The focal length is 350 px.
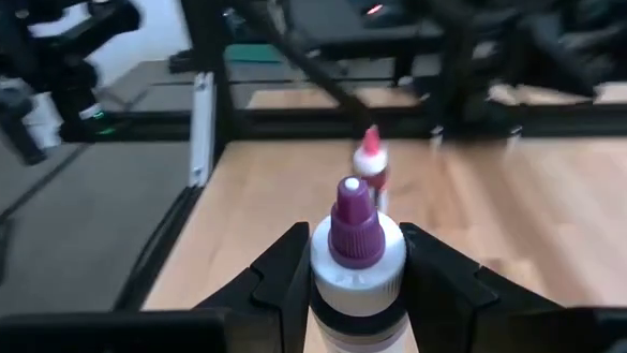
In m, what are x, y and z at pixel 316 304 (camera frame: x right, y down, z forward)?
(0.001, 0.037, 0.099)

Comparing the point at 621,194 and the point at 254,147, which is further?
the point at 254,147

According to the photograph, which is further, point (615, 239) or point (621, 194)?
point (621, 194)

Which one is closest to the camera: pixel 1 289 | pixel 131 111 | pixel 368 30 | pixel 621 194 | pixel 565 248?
pixel 565 248

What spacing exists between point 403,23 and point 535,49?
495 mm

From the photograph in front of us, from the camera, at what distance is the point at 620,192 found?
15.13 inches

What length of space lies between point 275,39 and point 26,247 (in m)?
1.66

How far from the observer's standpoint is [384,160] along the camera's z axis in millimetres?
315

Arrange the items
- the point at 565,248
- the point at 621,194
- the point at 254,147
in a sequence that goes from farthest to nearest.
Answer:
the point at 254,147, the point at 621,194, the point at 565,248

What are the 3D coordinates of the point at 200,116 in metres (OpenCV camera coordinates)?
(-0.149, -0.080, 0.464)

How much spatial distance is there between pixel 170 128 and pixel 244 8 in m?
0.24

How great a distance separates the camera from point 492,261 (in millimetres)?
324

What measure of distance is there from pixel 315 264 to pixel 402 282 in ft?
0.08

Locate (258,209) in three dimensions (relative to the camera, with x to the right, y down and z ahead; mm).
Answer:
(-63, 39, 405)

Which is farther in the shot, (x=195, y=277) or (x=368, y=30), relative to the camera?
(x=368, y=30)

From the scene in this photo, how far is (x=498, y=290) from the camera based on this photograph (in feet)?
0.21

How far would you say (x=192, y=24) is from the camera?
0.43m

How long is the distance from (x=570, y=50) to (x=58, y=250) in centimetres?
180.6

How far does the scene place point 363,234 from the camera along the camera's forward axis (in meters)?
0.09

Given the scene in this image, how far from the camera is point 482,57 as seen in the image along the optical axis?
315 mm

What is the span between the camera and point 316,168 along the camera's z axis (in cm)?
46.1

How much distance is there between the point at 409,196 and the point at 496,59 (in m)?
0.17

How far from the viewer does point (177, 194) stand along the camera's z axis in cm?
43.9
